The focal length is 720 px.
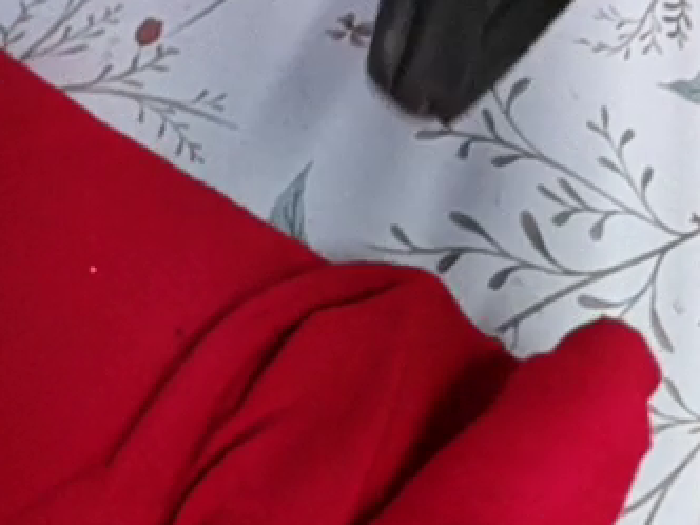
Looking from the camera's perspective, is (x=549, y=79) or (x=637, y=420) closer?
(x=637, y=420)

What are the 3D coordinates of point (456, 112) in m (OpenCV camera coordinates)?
(0.014, -0.020, 0.091)

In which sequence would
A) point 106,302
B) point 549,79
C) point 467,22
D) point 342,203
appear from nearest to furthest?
point 467,22, point 106,302, point 342,203, point 549,79

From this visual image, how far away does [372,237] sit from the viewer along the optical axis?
0.134m

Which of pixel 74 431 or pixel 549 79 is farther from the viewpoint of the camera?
pixel 549 79

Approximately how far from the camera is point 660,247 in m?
0.153

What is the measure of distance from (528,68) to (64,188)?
0.363 ft

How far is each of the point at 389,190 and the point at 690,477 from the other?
8.4 centimetres

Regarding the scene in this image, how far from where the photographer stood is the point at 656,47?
0.188 m

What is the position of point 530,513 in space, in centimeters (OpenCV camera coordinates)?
(2.4, 3.3, 8.9)

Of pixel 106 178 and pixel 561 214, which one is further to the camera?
pixel 561 214

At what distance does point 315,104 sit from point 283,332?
55 millimetres

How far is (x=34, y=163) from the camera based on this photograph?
0.371 feet

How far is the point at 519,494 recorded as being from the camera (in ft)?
0.294

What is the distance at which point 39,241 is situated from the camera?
0.107 m

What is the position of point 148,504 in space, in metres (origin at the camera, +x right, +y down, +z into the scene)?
(-0.028, 0.033, 0.093)

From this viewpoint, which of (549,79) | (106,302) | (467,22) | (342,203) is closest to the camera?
(467,22)

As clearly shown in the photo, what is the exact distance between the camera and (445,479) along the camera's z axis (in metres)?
0.092

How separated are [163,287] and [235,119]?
4.2cm

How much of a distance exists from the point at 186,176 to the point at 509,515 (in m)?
0.076

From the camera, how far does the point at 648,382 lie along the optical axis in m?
0.104

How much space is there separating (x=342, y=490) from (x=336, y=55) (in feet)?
0.309

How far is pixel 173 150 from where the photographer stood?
0.131 meters
